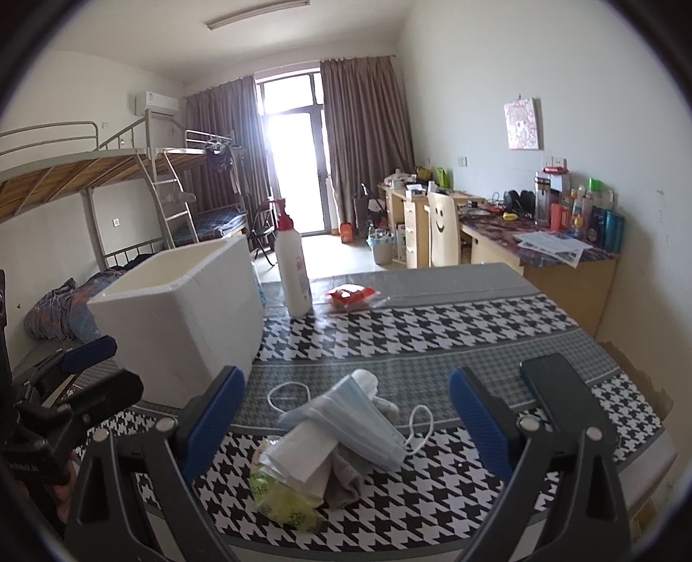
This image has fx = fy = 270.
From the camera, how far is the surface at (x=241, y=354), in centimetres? 30.2
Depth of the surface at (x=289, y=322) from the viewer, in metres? 0.433
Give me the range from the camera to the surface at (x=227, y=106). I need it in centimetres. 289.6
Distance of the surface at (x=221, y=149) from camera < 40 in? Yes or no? No.
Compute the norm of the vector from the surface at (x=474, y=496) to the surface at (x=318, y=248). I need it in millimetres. 3360
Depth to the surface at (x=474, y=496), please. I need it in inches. 6.0
